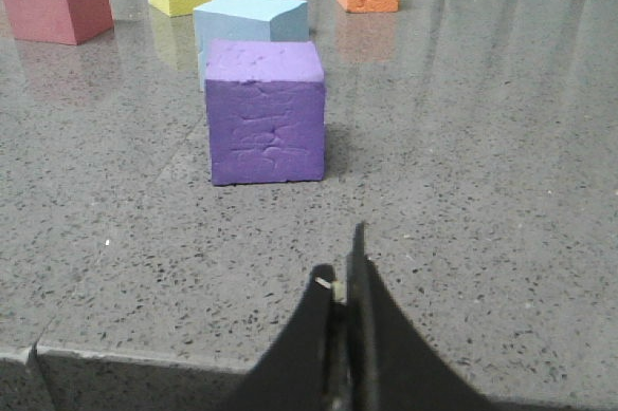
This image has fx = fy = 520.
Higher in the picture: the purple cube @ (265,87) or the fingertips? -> The purple cube @ (265,87).
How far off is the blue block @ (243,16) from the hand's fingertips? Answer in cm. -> 26.1 centimetres.
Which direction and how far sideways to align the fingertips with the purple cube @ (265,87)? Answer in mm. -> Left 38 millimetres.
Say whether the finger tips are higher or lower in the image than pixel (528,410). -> Higher.
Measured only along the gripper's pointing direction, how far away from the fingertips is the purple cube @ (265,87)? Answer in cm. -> 14.8 centimetres.
